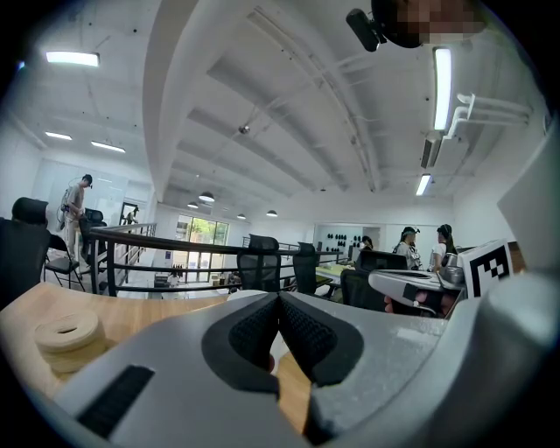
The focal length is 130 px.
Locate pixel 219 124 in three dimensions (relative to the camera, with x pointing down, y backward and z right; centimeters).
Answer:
(-249.9, -269.3, -152.5)

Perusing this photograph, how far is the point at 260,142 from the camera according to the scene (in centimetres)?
332.5

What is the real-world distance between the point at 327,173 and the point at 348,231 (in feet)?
9.255

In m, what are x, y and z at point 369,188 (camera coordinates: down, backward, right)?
(-1.268, -4.136, 3.231)

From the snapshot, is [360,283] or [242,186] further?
[242,186]

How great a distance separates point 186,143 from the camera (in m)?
3.295

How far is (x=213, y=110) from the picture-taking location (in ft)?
7.360

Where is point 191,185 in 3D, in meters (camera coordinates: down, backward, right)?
(-1.813, -5.509, -4.241)

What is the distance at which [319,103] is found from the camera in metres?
1.885

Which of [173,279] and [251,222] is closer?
[173,279]

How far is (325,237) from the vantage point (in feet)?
19.120

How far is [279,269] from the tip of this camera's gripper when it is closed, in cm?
131.8

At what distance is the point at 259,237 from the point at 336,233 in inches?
204.01

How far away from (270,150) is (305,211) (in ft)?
10.439

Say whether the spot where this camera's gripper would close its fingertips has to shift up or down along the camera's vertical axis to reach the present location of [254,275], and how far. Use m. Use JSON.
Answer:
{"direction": "down", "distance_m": 0.414}

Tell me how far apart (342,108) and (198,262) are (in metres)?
7.795

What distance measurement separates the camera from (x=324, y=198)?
5.539 meters

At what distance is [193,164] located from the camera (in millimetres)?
4253

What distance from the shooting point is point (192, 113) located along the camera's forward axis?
221.5cm

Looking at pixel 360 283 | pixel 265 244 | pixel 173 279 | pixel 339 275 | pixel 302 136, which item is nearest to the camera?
pixel 360 283

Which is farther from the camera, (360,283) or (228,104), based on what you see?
(228,104)

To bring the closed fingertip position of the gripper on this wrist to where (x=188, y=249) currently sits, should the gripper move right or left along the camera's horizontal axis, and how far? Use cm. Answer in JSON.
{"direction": "left", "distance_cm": 77.2}

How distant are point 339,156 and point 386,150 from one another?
4.158 ft

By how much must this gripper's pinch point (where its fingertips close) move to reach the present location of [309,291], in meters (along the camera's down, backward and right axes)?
(0.796, -1.406, 0.359)

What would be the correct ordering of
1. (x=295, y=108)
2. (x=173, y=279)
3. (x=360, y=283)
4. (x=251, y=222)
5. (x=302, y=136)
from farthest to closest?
(x=251, y=222) → (x=173, y=279) → (x=302, y=136) → (x=295, y=108) → (x=360, y=283)

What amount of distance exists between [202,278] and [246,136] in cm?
654.2

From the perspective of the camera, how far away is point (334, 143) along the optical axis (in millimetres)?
2894
